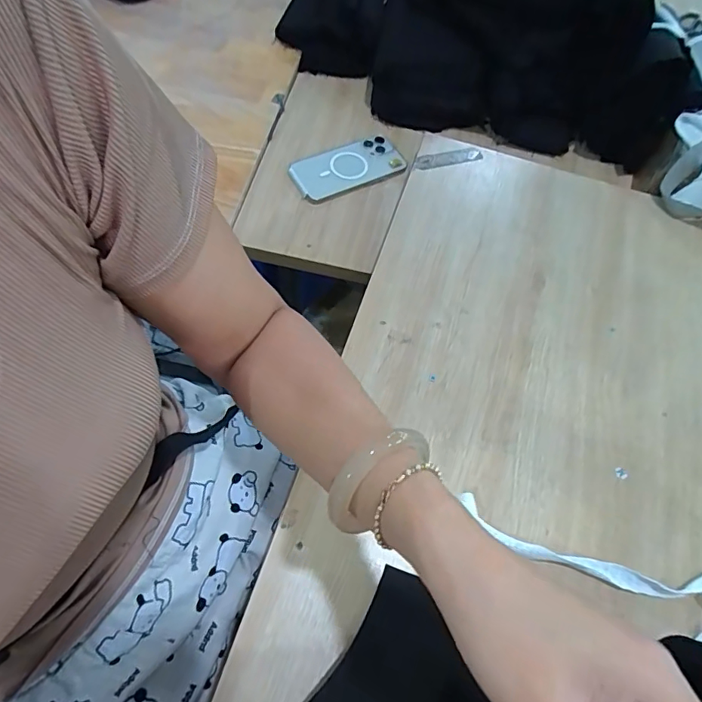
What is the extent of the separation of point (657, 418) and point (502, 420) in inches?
6.70

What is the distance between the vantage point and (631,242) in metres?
0.624

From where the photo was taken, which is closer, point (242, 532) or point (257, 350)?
point (257, 350)

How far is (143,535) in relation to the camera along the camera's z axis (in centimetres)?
37.1

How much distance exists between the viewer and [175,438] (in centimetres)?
41.3

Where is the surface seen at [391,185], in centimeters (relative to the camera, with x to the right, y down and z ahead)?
(5.7, -23.5, 68.5)

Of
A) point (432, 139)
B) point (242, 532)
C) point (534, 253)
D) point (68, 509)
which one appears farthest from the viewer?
point (432, 139)

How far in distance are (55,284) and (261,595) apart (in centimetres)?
31.2

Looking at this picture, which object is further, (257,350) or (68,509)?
(257,350)

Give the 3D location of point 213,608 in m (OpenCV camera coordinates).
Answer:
(-0.125, 0.235, 0.440)

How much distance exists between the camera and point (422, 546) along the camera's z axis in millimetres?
219

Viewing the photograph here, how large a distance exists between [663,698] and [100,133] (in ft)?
0.981

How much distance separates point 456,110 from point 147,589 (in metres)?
0.746

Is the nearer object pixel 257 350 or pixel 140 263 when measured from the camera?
pixel 140 263

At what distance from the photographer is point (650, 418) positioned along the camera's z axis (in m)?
0.509

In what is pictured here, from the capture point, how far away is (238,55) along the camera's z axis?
0.778 m

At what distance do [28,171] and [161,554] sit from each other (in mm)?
301

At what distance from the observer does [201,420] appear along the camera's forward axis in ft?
1.514

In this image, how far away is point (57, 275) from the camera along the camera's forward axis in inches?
8.05

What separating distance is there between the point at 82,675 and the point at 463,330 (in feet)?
1.481

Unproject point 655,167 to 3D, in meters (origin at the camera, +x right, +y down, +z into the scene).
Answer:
(0.430, -0.259, 0.681)

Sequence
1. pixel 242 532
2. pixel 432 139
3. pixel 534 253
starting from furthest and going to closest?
pixel 432 139 > pixel 534 253 > pixel 242 532

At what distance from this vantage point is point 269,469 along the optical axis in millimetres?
489
